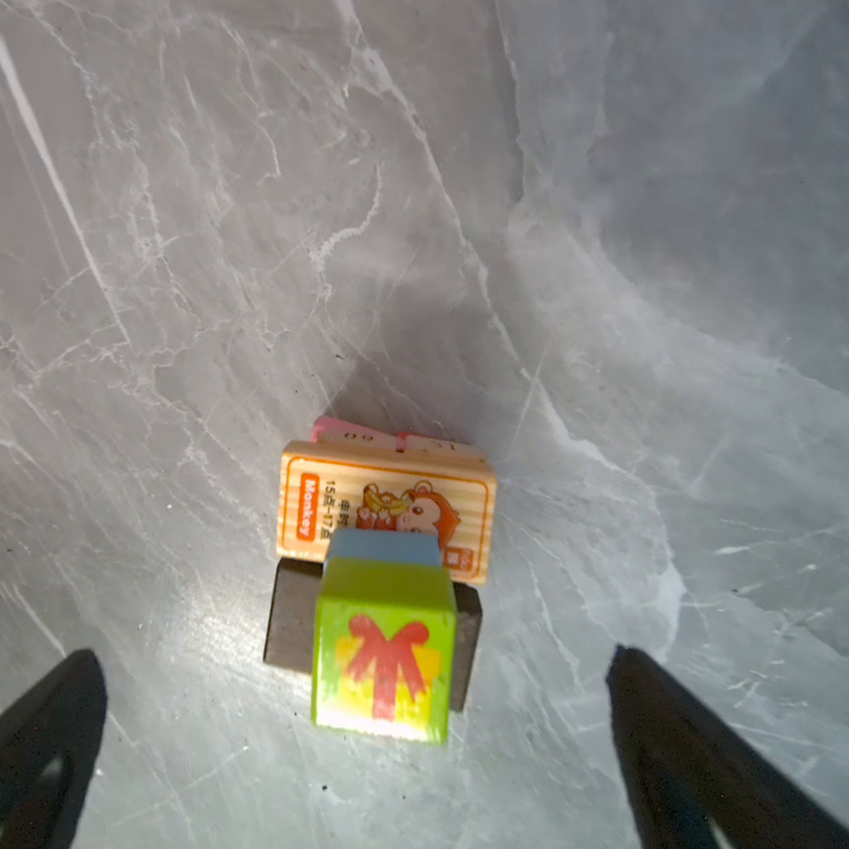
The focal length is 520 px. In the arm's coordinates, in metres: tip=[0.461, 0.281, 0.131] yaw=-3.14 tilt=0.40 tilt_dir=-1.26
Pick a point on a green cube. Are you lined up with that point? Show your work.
Green cube: pixel (385, 604)
Spot straight below the gripper: (359, 633)
Offset right in the image ~ 0.006 m
Offset up in the image ~ 0.006 m
Image right, in the arm's axes = (cos(yaw), sin(yaw)) = (cos(-3.14), sin(-3.14)) = (-1.000, -0.002)
Image up, in the arm's axes = (-sin(yaw), cos(yaw)) = (0.002, -1.000)
Move = offset right * image right + offset up * image up = 0.006 * (-1.000, -0.002) + 0.006 * (0.002, -1.000) = (-0.006, -0.006) m
New position = tip + move = (0.461, 0.281) + (-0.006, -0.006) = (0.455, 0.275) m
Length of the move = sqrt((-0.006)**2 + (-0.006)**2) = 0.008 m
Lined up (within 0.02 m)? 0.008 < 0.02, so yes
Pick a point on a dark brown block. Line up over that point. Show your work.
Dark brown block: pixel (298, 576)
Spot straight below the gripper: (359, 633)
Offset right in the image ~ -0.022 m
Offset up in the image ~ -0.007 m (measured in the arm's xy plane; from this camera angle, the point appears above the landing spot)
Image right, in the arm's axes = (cos(yaw), sin(yaw)) = (cos(-3.14), sin(-3.14)) = (-1.000, -0.002)
Image up, in the arm's axes = (-sin(yaw), cos(yaw)) = (0.002, -1.000)
Move = offset right * image right + offset up * image up = -0.022 * (-1.000, -0.002) + (-0.007) * (0.002, -1.000) = (0.022, 0.007) m
New position = tip + move = (0.461, 0.281) + (0.022, 0.007) = (0.483, 0.288) m
Length of the move = sqrt(0.022**2 + 0.007**2) = 0.023 m
Lined up already (within 0.02 m)? 0.023 >= 0.02, so no
